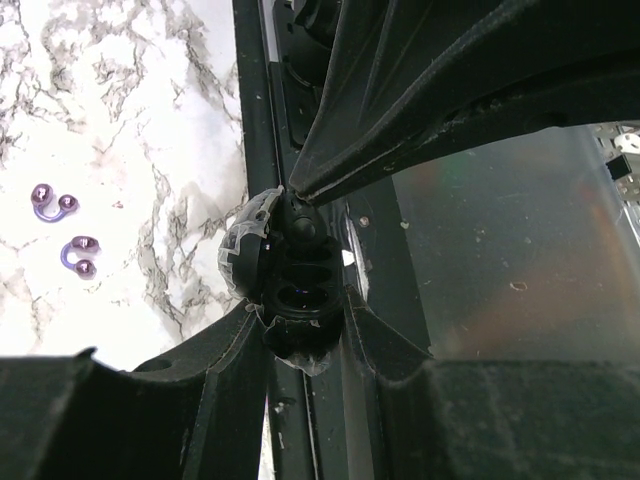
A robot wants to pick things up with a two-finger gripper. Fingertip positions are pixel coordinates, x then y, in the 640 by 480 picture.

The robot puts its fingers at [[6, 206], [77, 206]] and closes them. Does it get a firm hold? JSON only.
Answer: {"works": false, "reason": "blocked"}

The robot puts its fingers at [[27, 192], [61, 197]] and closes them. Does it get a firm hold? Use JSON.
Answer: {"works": true}

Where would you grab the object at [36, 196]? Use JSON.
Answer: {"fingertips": [[23, 224], [58, 180]]}

